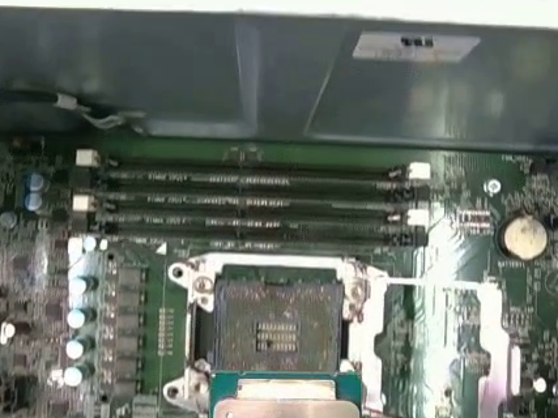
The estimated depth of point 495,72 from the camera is 155 millimetres.
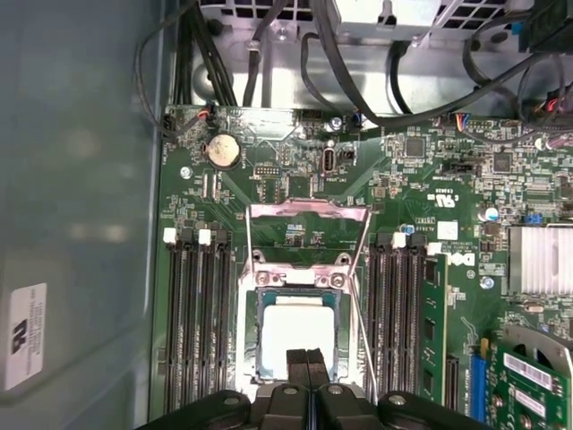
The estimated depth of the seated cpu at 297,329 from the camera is 214 millimetres.
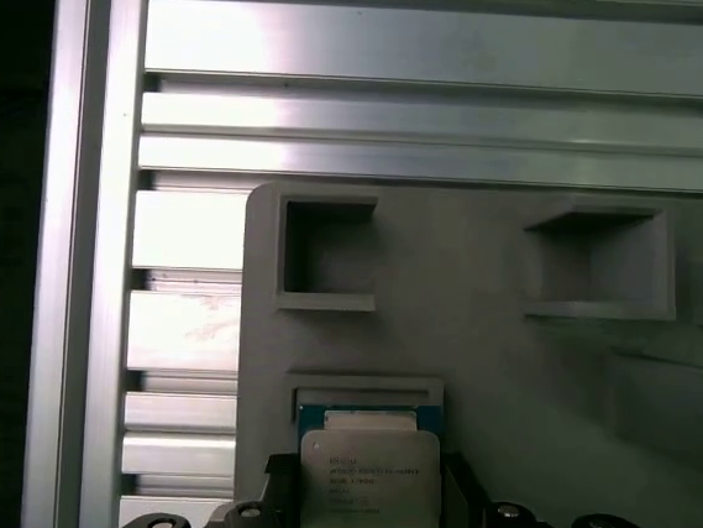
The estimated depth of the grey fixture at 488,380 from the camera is 188 millimetres.
